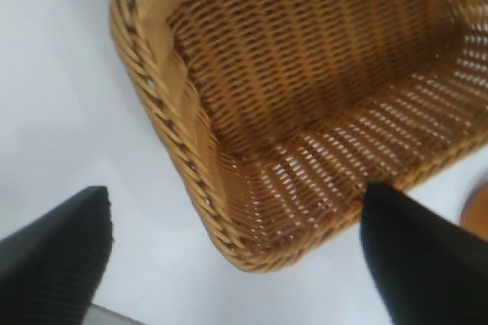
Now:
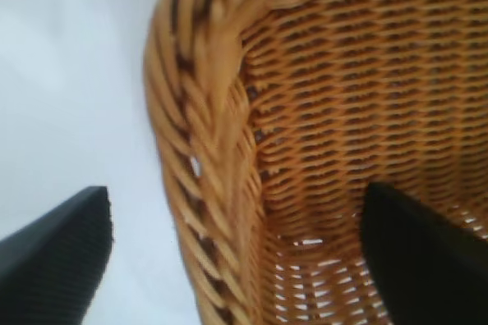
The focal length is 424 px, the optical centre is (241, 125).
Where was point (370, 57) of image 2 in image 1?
[256, 19]
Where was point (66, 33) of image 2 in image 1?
[59, 47]
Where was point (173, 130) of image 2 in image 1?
[134, 62]
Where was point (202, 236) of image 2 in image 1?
[163, 118]
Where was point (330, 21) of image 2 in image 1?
[223, 2]
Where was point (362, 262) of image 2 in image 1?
[290, 157]
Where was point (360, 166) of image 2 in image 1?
[271, 93]
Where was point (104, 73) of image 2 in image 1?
[89, 68]
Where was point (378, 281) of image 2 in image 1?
on the gripper
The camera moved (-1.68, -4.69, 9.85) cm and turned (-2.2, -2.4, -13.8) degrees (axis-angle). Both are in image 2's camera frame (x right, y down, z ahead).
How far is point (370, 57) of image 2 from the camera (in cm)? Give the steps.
In image 1: (256, 19)
Lens distortion: small
With the camera's turn undone = (256, 19) rotated by (2.2, 2.4, 13.8) degrees = (301, 10)
Shift in x = 301 - 370 = -69 px
Pixels from centre = 301 - 241 = 60 px
Depth = (focal length × move right - pixels from centre × move ahead) / shift = (424 × (-1.68) - 60 × 9.85) / (-69) = (-712.32 - 591) / (-69) = -1303.32 / (-69) = 18.9 cm
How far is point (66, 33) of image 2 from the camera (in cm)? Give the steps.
In image 1: (59, 47)
Lens distortion: small
With the camera's turn undone = (59, 47) rotated by (2.2, 2.4, 13.8) degrees = (103, -7)
Shift in y = -7 - 33 = -40 px
Pixels from centre = -7 - 125 = -132 px
Depth = (focal length × move down - pixels from centre × move ahead) / shift = (424 × (-4.69) - (-132) × 9.85) / (-40) = (-1988.56 - (-1300.2)) / (-40) = -688.36 / (-40) = 17.2 cm
